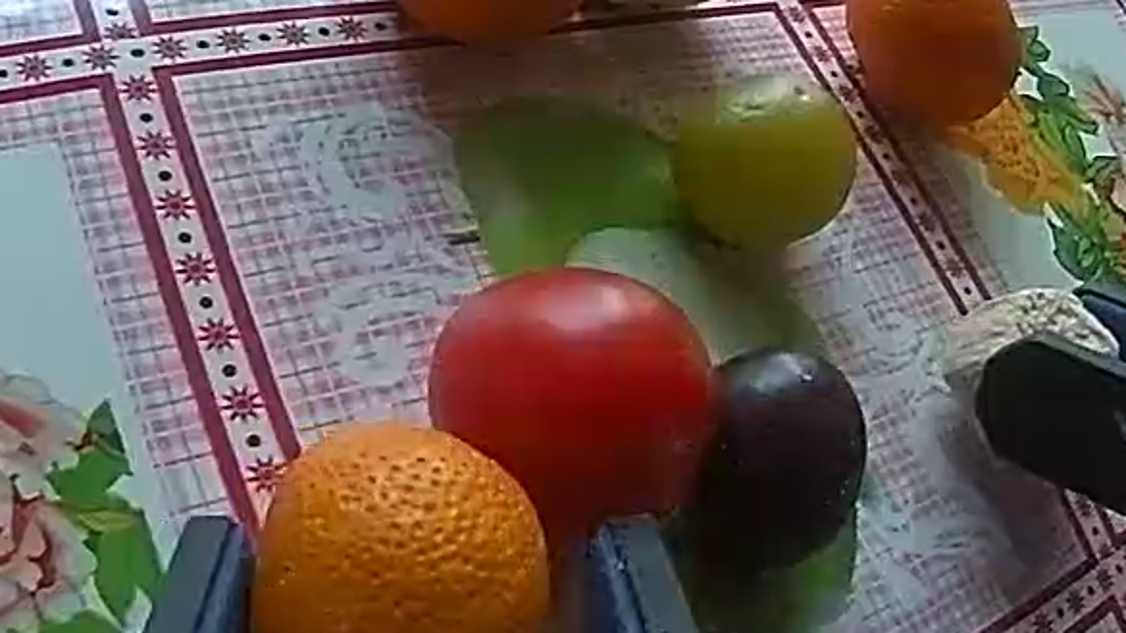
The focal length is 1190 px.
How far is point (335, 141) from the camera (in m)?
0.165
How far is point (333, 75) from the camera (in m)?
0.171
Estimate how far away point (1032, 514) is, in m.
0.167
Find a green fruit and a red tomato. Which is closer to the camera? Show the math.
Green fruit: pixel (768, 160), depth ≈ 16.2 cm
Red tomato: pixel (576, 378), depth ≈ 12.2 cm
Compare the depths: 12.2 < 16.2
Closer: red tomato
